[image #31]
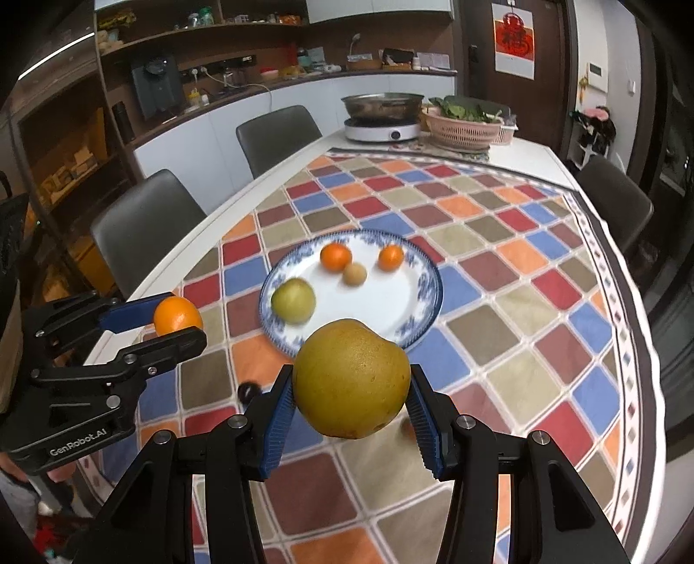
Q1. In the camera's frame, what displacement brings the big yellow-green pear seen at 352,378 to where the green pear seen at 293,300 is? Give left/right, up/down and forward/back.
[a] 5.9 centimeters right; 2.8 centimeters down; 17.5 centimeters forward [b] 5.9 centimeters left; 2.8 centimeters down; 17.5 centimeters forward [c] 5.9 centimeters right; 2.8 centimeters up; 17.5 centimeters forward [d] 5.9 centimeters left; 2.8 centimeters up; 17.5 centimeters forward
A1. d

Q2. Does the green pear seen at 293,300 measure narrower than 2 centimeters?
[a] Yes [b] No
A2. b

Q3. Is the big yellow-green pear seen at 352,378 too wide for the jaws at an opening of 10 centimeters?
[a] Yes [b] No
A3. b

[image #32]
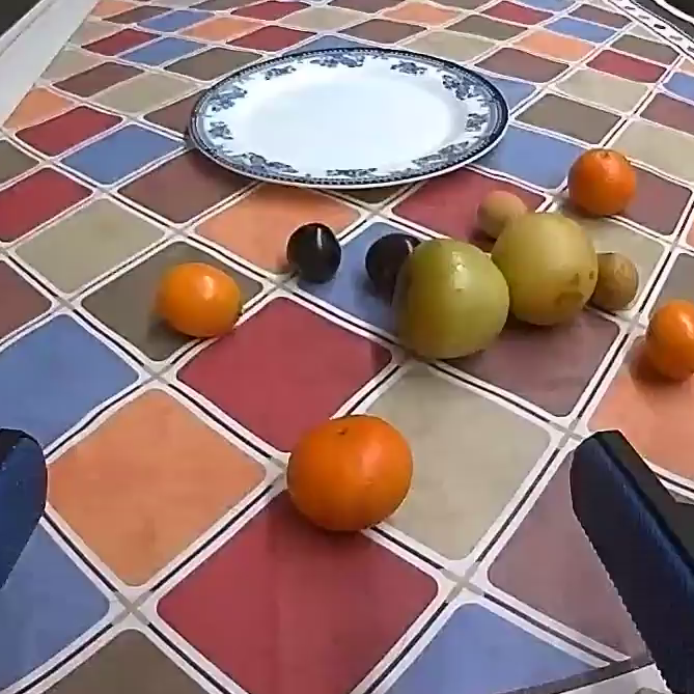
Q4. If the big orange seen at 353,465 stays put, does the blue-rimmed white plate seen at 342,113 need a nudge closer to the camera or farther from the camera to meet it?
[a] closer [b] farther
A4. a

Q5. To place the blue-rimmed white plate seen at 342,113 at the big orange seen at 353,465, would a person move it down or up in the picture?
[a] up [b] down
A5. b

